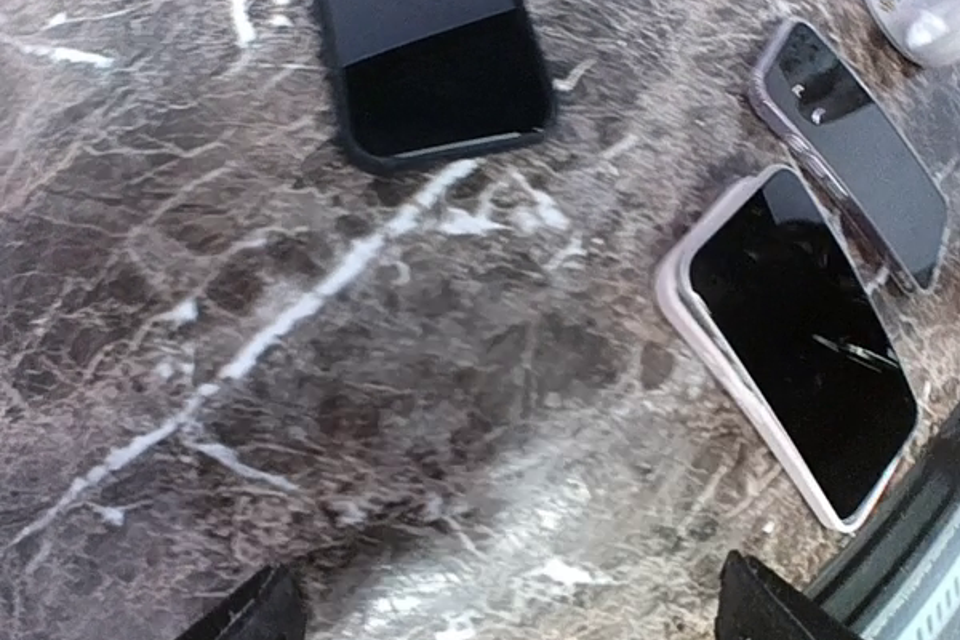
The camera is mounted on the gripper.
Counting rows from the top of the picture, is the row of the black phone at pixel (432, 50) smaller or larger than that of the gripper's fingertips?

The row number is smaller for the black phone at pixel (432, 50).

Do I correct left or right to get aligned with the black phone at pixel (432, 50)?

Left, no doubt.

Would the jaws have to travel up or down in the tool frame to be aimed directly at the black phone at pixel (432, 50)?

It's up in the gripper's frame.

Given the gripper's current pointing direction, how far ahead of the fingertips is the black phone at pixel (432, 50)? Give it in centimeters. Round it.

Something like 13 centimeters.

